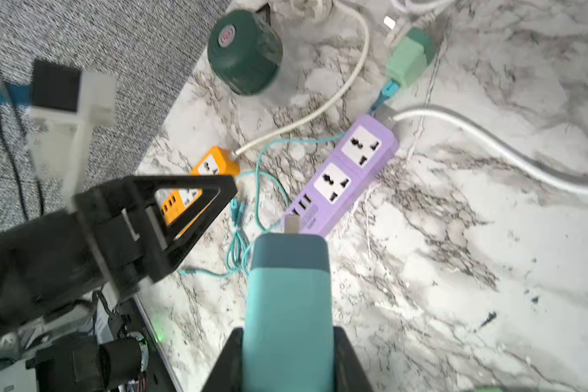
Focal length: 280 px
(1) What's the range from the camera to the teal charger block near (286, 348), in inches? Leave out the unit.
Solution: 3.0
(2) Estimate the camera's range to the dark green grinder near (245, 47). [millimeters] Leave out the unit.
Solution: 322
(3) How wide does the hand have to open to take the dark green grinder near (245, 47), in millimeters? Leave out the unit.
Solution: 90
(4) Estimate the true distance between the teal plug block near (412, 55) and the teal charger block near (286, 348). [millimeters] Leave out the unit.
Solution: 306
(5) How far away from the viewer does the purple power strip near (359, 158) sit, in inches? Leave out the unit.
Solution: 12.3
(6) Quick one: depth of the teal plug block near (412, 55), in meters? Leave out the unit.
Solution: 0.295
